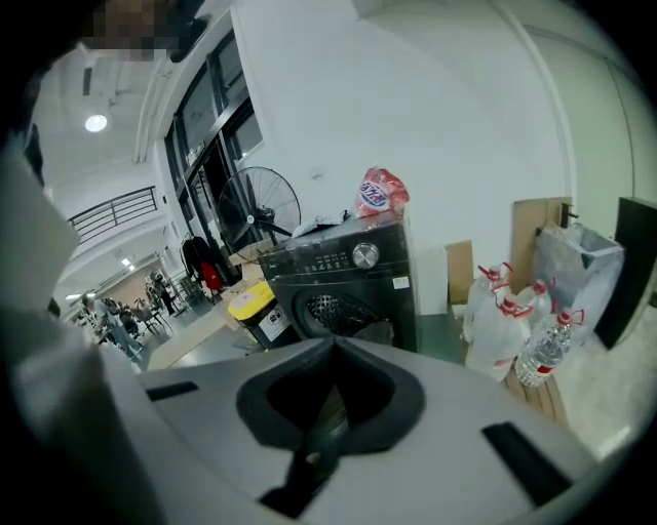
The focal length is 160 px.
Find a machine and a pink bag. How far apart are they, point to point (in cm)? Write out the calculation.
Machine: at (339, 276), depth ≈ 46.9 cm
Pink bag: at (380, 193), depth ≈ 57.9 cm
Difference in the image plane ≈ 35.7 cm
Depth difference = 57.9 − 46.9 = 11.0 cm
Distance = √(difference in the image plane² + depth difference²) = √(35.7² + 11.0²) = 37.4 cm
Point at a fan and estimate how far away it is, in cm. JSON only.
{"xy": [256, 216], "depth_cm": 111.4}
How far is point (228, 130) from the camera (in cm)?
162.8
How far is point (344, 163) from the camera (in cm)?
103.5
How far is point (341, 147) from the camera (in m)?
0.989
